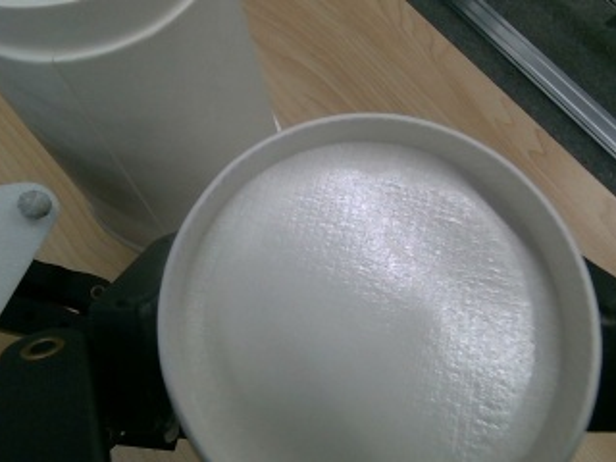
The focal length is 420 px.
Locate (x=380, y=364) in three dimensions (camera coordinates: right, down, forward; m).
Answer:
(0.012, 0.022, 0.069)

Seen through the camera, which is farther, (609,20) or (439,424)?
(609,20)

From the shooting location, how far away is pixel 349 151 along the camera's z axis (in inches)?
3.27

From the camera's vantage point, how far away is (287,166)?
0.270ft

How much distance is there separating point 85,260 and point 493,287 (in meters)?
0.310

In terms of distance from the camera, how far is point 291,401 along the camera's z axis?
0.068 metres

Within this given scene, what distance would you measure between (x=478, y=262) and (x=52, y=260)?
32.3 cm

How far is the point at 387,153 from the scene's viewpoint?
83mm

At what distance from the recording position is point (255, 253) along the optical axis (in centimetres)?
7.6

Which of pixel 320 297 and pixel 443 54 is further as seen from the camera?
pixel 443 54

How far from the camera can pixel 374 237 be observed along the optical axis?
3.01 inches

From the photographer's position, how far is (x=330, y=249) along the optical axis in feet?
0.248

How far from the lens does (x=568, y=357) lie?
68 millimetres

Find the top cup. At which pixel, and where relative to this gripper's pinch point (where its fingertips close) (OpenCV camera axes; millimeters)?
(382, 308), offset (2, 7, -40)

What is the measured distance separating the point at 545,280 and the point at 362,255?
1.30 inches

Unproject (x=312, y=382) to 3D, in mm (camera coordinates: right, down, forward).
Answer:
(1, 25, 68)

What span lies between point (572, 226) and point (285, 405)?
0.338m

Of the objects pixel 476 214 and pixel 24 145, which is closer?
pixel 476 214
